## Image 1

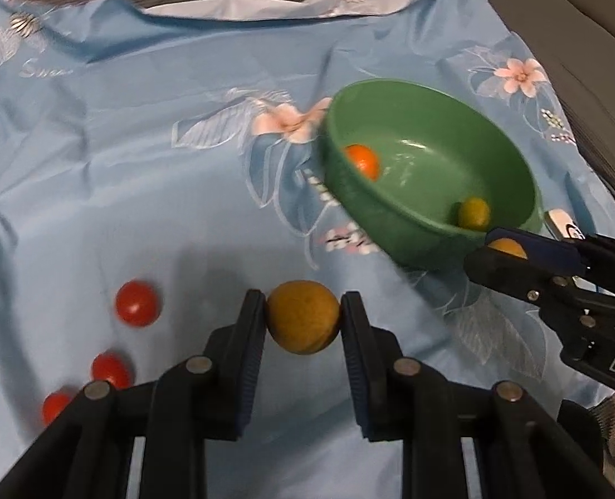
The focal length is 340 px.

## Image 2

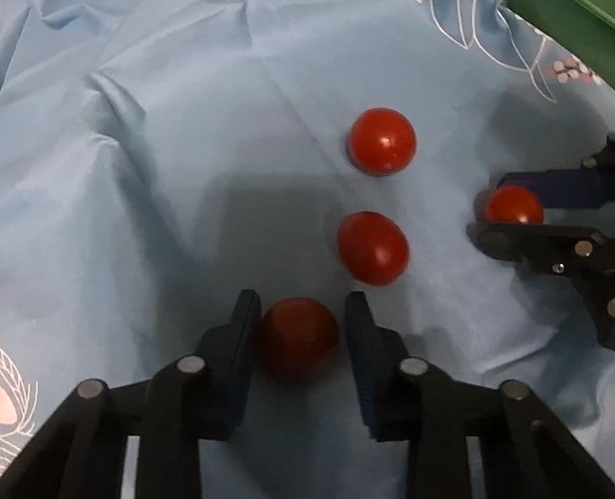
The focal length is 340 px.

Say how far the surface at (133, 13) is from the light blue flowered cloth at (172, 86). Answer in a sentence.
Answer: The direct distance between the surface at (133, 13) and the light blue flowered cloth at (172, 86) works out to 9.9 cm.
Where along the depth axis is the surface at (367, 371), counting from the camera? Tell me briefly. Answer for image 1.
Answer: The surface at (367, 371) sits 8.1 cm from the camera.
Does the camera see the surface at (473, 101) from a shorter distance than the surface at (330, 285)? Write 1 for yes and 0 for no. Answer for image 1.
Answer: 0
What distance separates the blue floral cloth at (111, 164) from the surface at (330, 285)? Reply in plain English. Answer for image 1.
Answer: Straight-line distance, the blue floral cloth at (111, 164) to the surface at (330, 285): 21.3 cm.
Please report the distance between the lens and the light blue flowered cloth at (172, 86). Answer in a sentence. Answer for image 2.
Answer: The scene depth at the light blue flowered cloth at (172, 86) is 18.3 cm.
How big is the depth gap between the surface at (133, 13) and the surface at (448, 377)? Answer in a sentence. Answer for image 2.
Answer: From the viewpoint, the surface at (133, 13) is farther than the surface at (448, 377) by approximately 11.9 cm.
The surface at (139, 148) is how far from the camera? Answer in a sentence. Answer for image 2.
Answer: Looking through the camera, the surface at (139, 148) is about 16.5 cm away.
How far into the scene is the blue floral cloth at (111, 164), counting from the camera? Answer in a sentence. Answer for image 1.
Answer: Measured from the camera, the blue floral cloth at (111, 164) is 25.8 cm away.
